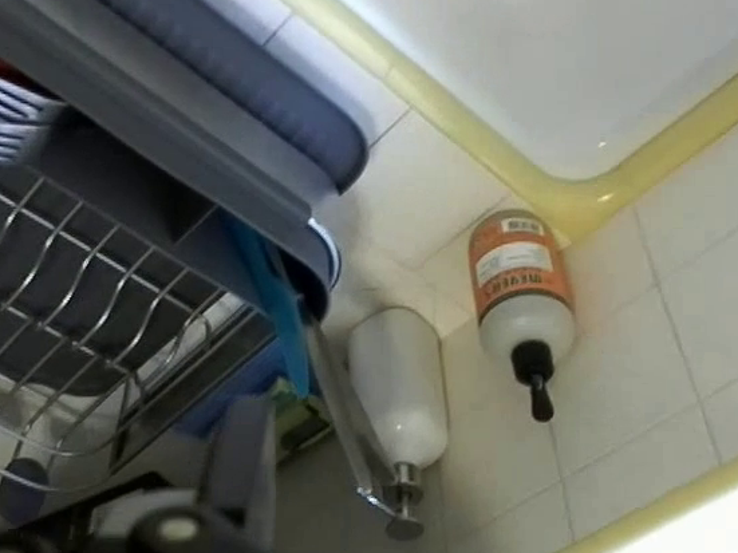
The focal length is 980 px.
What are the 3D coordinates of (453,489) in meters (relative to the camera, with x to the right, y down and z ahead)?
(0.063, 0.160, 0.732)

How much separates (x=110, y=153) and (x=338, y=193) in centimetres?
17.6

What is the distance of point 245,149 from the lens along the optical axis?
59.9 centimetres

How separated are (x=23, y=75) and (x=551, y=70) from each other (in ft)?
1.203

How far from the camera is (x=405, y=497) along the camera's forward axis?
70.8cm

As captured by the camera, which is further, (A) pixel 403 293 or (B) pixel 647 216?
(A) pixel 403 293

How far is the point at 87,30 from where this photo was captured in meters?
0.547

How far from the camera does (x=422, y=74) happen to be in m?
0.706

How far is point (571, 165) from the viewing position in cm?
76.2

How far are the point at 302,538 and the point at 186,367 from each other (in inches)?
7.41

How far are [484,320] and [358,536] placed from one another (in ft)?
0.714

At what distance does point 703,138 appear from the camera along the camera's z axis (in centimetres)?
72.3

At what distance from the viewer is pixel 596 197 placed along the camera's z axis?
761 mm

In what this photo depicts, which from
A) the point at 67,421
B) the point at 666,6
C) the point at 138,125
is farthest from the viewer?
the point at 67,421

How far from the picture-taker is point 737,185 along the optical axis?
2.241 feet

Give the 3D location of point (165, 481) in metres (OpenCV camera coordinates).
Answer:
(-0.204, 0.206, 0.970)

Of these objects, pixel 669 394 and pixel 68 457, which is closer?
pixel 669 394

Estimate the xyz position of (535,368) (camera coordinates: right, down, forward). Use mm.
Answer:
(113, 64, 672)

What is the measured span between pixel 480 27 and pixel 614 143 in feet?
0.472

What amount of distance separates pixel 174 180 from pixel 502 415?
307 mm

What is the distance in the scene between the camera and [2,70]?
0.515 m

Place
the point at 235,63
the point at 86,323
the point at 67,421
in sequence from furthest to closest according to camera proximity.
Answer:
the point at 67,421
the point at 86,323
the point at 235,63

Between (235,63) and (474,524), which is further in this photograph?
(474,524)
